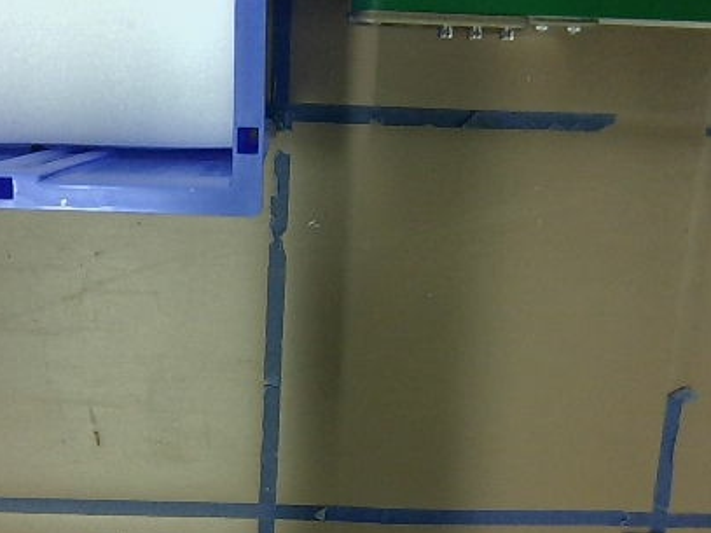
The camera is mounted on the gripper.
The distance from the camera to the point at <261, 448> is 47.4 centimeters.
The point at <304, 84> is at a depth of 43.5 centimeters.
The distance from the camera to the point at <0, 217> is 43.7 centimeters.
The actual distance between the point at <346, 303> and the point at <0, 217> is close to 19.9 centimeters.
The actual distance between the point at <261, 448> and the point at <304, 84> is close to 21.1 centimeters.
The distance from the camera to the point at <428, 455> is 48.2 centimeters.
